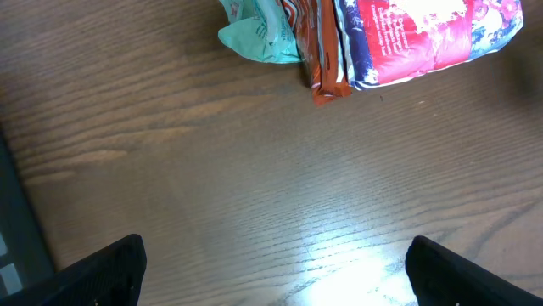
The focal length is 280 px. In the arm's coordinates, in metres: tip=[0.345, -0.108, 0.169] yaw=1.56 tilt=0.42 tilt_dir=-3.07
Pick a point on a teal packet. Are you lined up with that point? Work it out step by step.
Teal packet: pixel (257, 35)
Where the gripper would land: (278, 181)
Offset right in the picture ≈ -0.018 m
Offset up in the picture ≈ 0.125 m
Picture right, in the arm's axes = (cos(yaw), sin(yaw)) = (cos(1.56), sin(1.56)) = (0.011, 1.000)
Picture up, in the arm's axes = (-sin(yaw), cos(yaw)) = (-1.000, 0.011)
Move = offset right * picture right + offset up * picture up = -0.018 * (0.011, 1.000) + 0.125 * (-1.000, 0.011) = (-0.125, -0.017) m
Target = tip + move = (0.345, -0.108) + (-0.125, -0.017) = (0.220, -0.125) m
Length of the move = sqrt((-0.125)^2 + (-0.017)^2) = 0.126 m
Lined up (within 0.02 m)? 0.126 >= 0.02, so no
